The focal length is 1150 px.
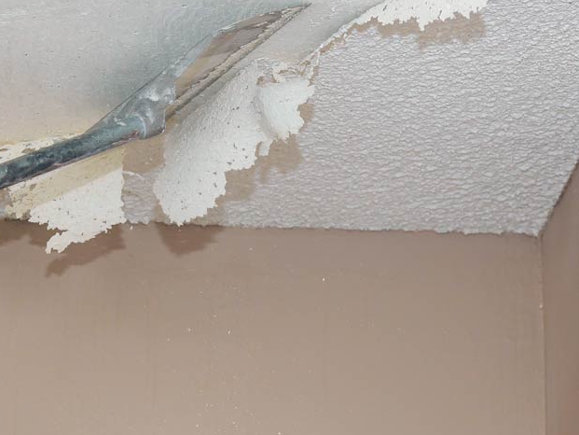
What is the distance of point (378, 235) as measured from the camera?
2.27 m

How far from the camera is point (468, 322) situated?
222 cm

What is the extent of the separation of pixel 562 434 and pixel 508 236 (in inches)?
16.8

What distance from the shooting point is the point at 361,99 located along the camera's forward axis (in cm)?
176

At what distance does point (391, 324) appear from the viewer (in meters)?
2.21

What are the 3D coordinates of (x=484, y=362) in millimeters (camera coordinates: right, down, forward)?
(367, 272, 2192)

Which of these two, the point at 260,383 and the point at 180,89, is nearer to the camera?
the point at 180,89

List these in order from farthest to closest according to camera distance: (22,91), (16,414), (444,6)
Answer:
(16,414) → (22,91) → (444,6)

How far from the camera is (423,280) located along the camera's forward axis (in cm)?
224

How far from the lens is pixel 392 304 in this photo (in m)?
2.22

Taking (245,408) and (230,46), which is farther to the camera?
(245,408)

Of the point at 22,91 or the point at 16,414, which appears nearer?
the point at 22,91

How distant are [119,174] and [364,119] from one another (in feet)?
1.48

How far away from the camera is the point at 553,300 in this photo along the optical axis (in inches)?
83.9

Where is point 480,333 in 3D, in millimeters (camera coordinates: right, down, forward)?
(363, 220, 2209)

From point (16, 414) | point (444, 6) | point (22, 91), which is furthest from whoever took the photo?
point (16, 414)

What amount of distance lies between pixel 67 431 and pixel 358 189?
0.69 metres

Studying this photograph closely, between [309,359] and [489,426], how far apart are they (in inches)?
13.9

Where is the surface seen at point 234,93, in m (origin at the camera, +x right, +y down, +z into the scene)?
(-0.08, -0.19, 1.76)

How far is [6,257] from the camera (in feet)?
7.24

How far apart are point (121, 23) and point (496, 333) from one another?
1.01 meters

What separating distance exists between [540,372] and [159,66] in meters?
0.96

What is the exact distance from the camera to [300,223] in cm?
225
